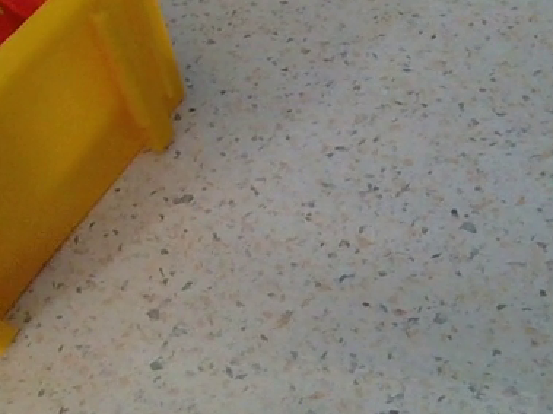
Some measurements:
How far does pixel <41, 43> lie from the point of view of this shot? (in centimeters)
Roughly 15 centimeters from the viewpoint.
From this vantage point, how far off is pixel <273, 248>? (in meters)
Somewhere near 0.20 meters.
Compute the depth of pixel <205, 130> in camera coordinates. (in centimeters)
About 23 centimeters.
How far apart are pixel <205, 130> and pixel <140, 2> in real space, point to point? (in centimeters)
Just about 7 centimeters.
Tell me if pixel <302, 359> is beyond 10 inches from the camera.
no
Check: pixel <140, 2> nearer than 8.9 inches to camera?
yes
